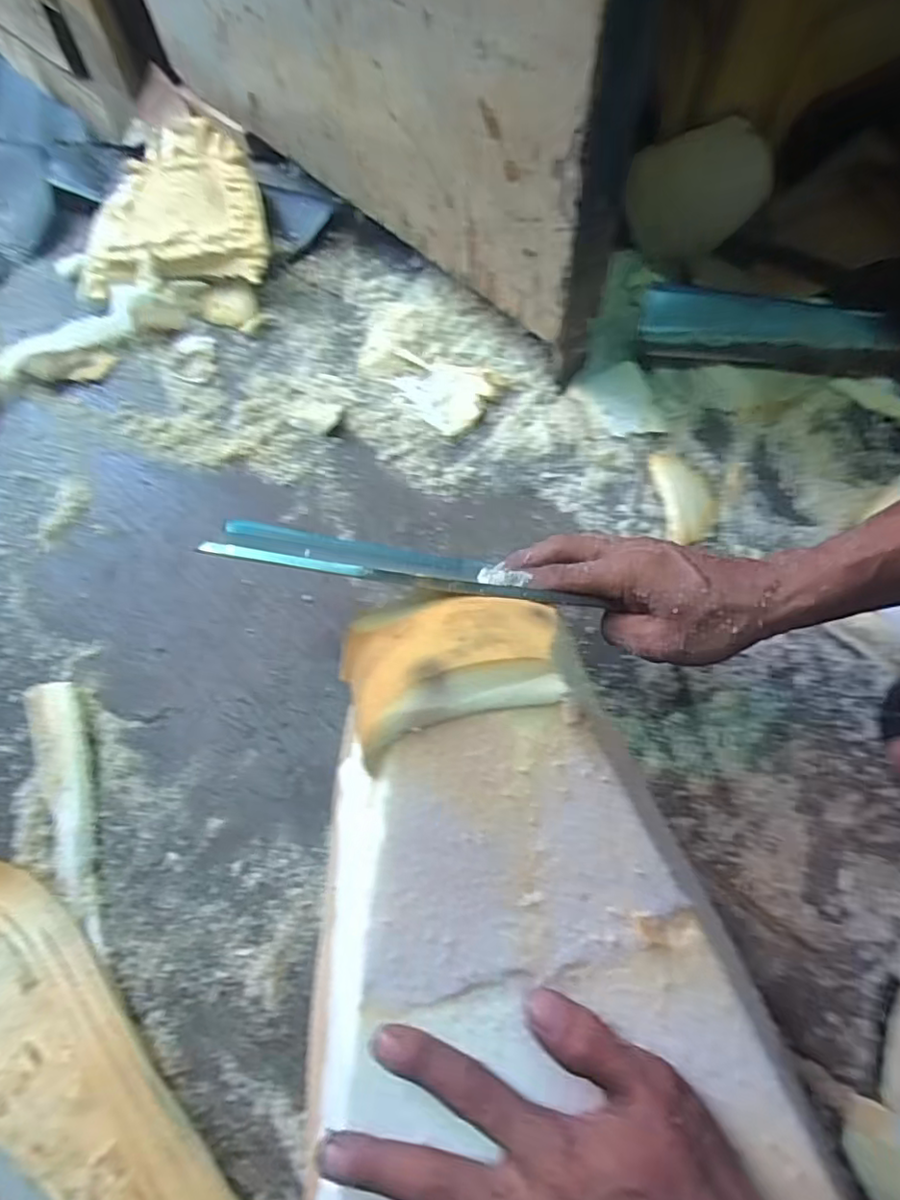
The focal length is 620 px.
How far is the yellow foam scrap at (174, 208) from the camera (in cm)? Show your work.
Edges: (84, 247), (270, 247)
Actual size ≈ 19.1 cm
Size in the image = 270 − 84 = 186 px
Distance from the camera = focal length × actual size ÷ size in the image = 620 × 19.1 ÷ 186 = 63.7 cm
